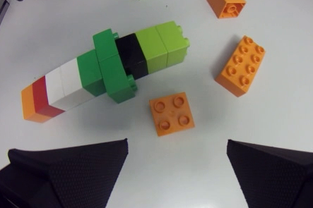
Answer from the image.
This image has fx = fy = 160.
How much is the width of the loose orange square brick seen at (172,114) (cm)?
approx. 3.2 cm
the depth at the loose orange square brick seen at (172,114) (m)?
approx. 0.130 m
